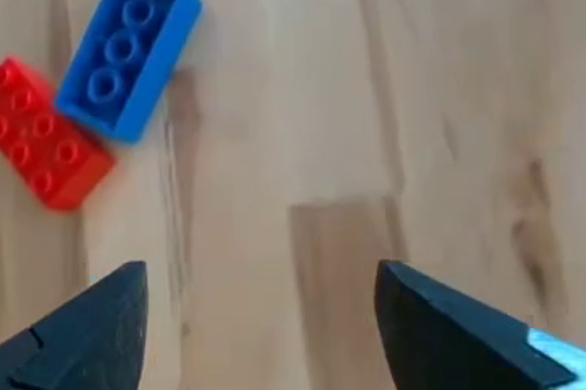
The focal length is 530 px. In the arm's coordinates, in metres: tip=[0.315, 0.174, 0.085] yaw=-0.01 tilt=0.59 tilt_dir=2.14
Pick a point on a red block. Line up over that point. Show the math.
Red block: at (39, 131)
Going straight down, the gripper lands at: (333, 272)
Gap right in the picture ≈ -0.112 m
Gap up in the picture ≈ 0.056 m
Picture right, in the arm's axes = (cos(yaw), sin(yaw)) = (cos(-0.01), sin(-0.01)) = (1.000, -0.010)
Picture up, in the arm's axes = (-sin(yaw), cos(yaw)) = (0.010, 1.000)
Move = gap right × picture right + gap up × picture up = -0.112 × (1.000, -0.010) + 0.056 × (0.010, 1.000) = (-0.111, 0.057) m
New position = tip + move = (0.315, 0.174) + (-0.111, 0.057) = (0.204, 0.231) m
Length of the move = √((-0.111)² + 0.057²) = 0.125 m
Lined up to begin with (within 0.02 m)? 0.125 ≥ 0.02, so no
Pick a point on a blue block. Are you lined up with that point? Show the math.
Blue block: at (129, 44)
Going straight down, the gripper lands at: (333, 272)
Gap right in the picture ≈ -0.074 m
Gap up in the picture ≈ 0.088 m
Picture right, in the arm's axes = (cos(yaw), sin(yaw)) = (cos(-0.01), sin(-0.01)) = (1.000, -0.010)
Picture up, in the arm's axes = (-sin(yaw), cos(yaw)) = (0.010, 1.000)
Move = gap right × picture right + gap up × picture up = -0.074 × (1.000, -0.010) + 0.088 × (0.010, 1.000) = (-0.073, 0.089) m
New position = tip + move = (0.315, 0.174) + (-0.073, 0.089) = (0.242, 0.263) m
Length of the move = √((-0.073)² + 0.089²) = 0.115 m
Lined up (within 0.02 m)? 0.115 ≥ 0.02, so no
